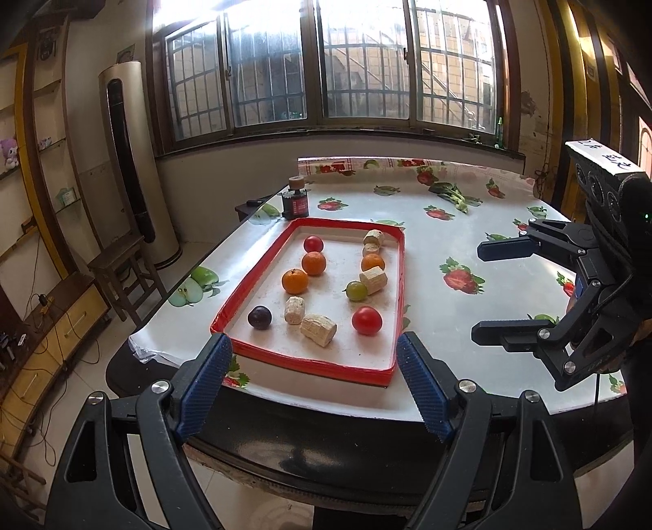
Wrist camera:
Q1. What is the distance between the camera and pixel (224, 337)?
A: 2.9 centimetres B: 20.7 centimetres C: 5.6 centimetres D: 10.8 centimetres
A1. D: 10.8 centimetres

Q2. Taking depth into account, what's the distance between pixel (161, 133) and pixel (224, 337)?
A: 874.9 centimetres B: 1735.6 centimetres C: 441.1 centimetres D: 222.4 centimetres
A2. D: 222.4 centimetres

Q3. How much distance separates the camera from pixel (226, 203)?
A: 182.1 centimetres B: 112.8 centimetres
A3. A: 182.1 centimetres

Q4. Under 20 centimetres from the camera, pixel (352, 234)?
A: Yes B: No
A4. B: No

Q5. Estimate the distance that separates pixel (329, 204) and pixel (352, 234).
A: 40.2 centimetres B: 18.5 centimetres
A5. B: 18.5 centimetres

